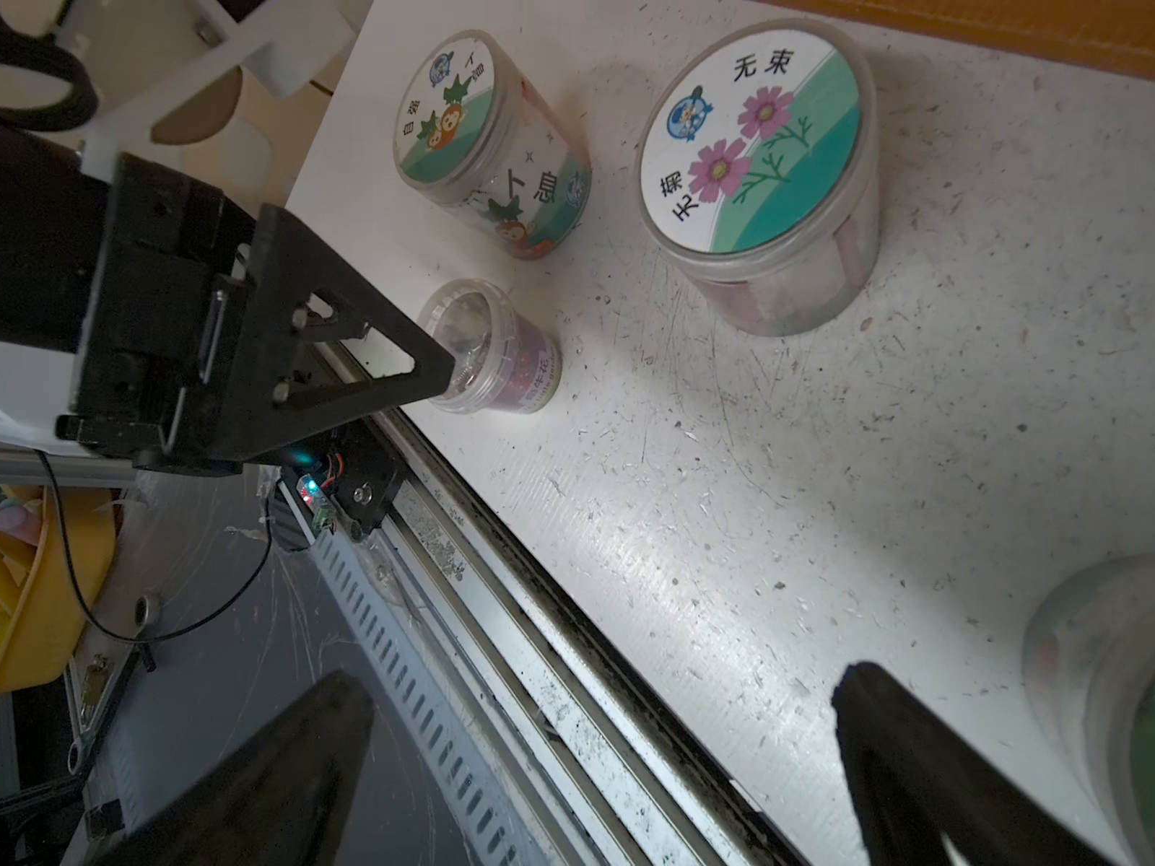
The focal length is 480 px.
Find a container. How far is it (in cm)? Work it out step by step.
Position in the image: (486, 154)
Opposite edges: (432, 200), (546, 104)
Size in the image = sqrt((546 - 432)^2 + (200 - 104)^2) = 149 px
Physical size: about 8.2 cm
Distance from the camera = focal length * physical size / size in the image = 480 * 8.2 / 149 = 26.4 cm
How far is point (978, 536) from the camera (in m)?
0.189
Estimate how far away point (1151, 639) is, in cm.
10.6
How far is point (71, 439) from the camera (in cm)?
13.6
